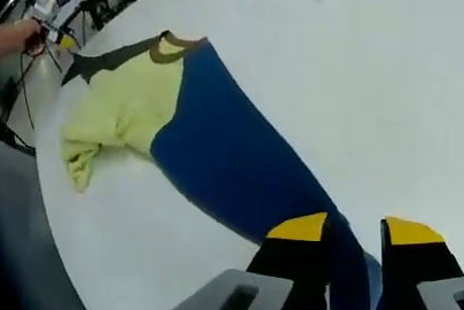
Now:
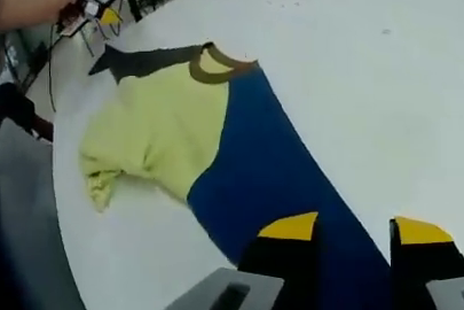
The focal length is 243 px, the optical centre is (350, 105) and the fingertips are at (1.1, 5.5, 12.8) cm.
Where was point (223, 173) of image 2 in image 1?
[184, 131]
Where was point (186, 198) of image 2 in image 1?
[149, 151]
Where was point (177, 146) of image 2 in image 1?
[141, 114]
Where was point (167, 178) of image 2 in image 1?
[136, 141]
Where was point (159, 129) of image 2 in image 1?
[127, 104]
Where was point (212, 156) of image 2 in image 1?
[171, 114]
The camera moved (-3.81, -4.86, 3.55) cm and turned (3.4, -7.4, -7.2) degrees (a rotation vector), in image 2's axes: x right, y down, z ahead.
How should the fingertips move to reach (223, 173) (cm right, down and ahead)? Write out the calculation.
In image 1: (184, 131)
Lens distortion: too large to triangulate
Depth ≈ 19.6 cm
Right of the camera ≈ -11.7 cm
Down from the camera ≈ 6.3 cm
Offset = (right, down, depth) - fingertips = (-11.7, 6.3, 19.6) - (1.1, 5.5, 12.8) = (-12.8, 0.8, 6.8) cm
Between the fingers? no
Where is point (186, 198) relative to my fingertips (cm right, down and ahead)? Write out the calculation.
In image 1: (149, 151)
Lens distortion: too large to triangulate
Depth ≈ 17.6 cm
Right of the camera ≈ -15.3 cm
Down from the camera ≈ 8.6 cm
Offset = (right, down, depth) - fingertips = (-15.3, 8.6, 17.6) - (1.1, 5.5, 12.8) = (-16.4, 3.1, 4.8) cm
Between the fingers? no
